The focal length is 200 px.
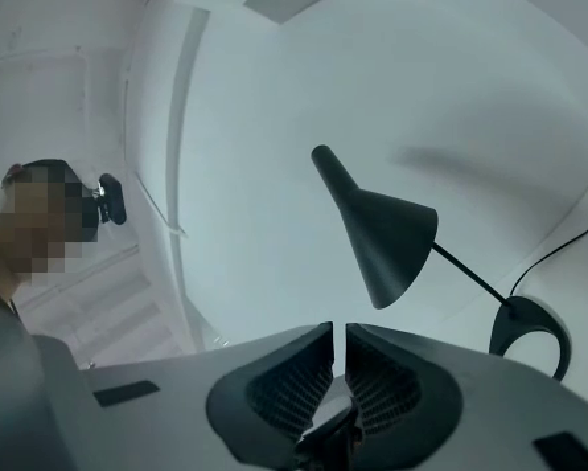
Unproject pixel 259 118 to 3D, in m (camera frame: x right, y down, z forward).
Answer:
(-0.114, -0.344, 0.546)

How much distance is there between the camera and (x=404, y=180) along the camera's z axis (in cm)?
36.6

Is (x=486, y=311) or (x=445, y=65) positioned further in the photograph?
(x=486, y=311)

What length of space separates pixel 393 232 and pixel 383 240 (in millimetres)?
12

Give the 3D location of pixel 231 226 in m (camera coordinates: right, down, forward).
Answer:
(-0.261, -0.034, 0.844)

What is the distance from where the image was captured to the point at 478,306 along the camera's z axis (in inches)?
13.36

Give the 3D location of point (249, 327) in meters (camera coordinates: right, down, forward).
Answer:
(-0.290, 0.563, 1.199)

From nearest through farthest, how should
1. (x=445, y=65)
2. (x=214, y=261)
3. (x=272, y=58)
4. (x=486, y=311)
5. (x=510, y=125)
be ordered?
(x=510, y=125)
(x=445, y=65)
(x=486, y=311)
(x=272, y=58)
(x=214, y=261)

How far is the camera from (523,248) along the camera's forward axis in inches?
9.48

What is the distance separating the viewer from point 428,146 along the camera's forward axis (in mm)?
307

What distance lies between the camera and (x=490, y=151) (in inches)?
9.18

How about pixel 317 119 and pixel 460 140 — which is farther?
pixel 317 119

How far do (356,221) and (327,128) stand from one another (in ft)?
1.06

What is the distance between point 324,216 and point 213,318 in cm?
151.5

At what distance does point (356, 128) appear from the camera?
15.28 inches

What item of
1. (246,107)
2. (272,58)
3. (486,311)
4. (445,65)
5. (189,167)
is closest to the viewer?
(445,65)

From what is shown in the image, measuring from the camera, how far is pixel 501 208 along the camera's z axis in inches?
10.00

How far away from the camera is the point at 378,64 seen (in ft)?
0.98

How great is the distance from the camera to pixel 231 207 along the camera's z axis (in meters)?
0.79

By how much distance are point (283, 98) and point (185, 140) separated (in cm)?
62.0

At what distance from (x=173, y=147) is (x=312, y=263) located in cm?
88.6

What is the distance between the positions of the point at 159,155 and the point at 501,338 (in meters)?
1.44

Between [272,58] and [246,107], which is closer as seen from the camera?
[272,58]
